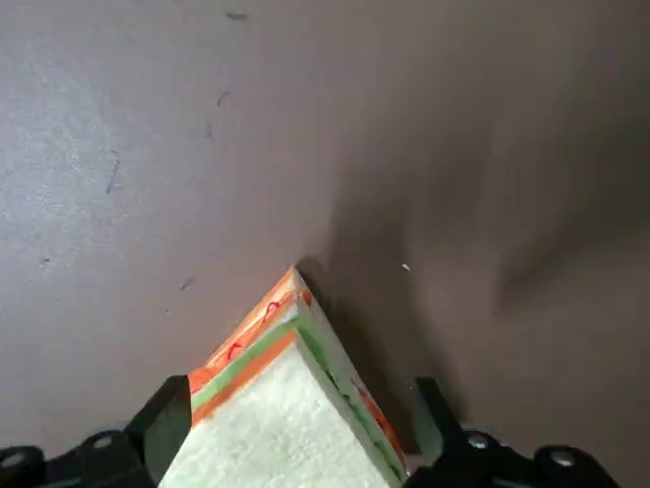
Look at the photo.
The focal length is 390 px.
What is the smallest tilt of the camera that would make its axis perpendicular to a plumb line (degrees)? 63 deg
